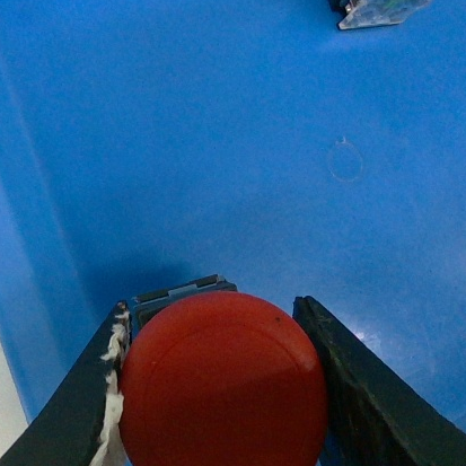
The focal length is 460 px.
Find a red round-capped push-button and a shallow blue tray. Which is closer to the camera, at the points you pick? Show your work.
Red round-capped push-button: at (223, 383), depth ≈ 7.7 cm
Shallow blue tray: at (154, 112), depth ≈ 16.5 cm
Depths: 7.7 < 16.5
Closer: red round-capped push-button
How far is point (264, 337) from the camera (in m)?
0.079
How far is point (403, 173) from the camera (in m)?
0.184
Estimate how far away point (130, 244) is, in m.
0.155
